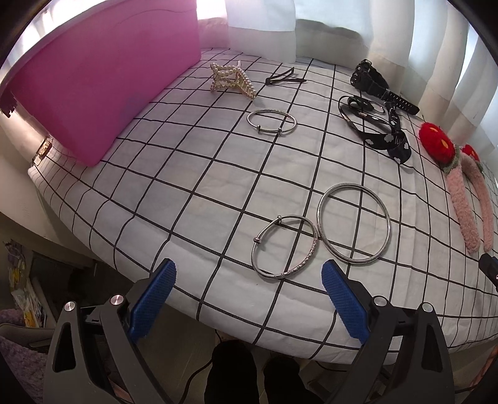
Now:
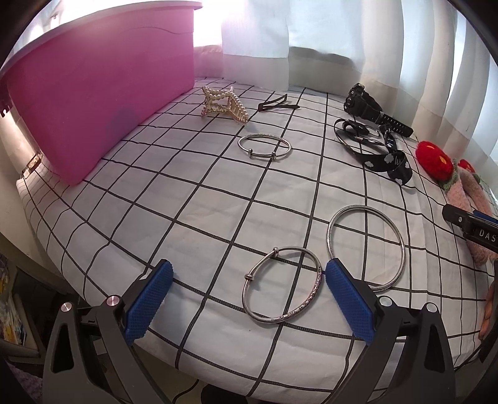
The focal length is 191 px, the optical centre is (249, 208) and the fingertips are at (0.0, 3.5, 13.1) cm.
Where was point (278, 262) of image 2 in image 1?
[281, 228]
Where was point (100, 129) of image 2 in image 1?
[112, 112]
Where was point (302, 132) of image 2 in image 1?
[307, 107]
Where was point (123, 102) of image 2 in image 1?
[133, 84]
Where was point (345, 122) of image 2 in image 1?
[350, 98]
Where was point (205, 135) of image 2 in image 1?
[216, 110]
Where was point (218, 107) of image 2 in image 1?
[227, 81]
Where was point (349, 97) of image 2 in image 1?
[355, 73]
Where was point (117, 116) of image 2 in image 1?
[128, 97]
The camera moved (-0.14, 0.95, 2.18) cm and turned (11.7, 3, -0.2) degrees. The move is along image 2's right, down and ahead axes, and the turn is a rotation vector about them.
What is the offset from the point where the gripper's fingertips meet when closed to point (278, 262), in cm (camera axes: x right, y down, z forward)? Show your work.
In image 1: (281, 228)
Lens distortion: small
With the camera's turn undone = (281, 228) rotated by (-11.7, -3, 0.2) degrees = (272, 269)
Shift in y = 269 - 262 = 7 px, too small to triangulate
Depth by eye ≈ 11.6 cm
Right of the camera ≈ 1.9 cm
Down from the camera ≈ 3.4 cm
Offset = (right, down, depth) - fingertips = (1.9, 3.4, 11.6) - (0.0, 3.5, 13.1) = (1.9, -0.1, -1.5) cm
Between the fingers? yes
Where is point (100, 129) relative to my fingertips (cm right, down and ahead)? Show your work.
In image 1: (112, 112)
Lens distortion: too large to triangulate
Depth by eye ≈ 16.3 cm
Right of the camera ≈ -18.0 cm
Down from the camera ≈ -9.5 cm
Offset = (right, down, depth) - fingertips = (-18.0, -9.5, 16.3) - (0.0, 3.5, 13.1) = (-18.0, -13.0, 3.2) cm
Between the fingers? no
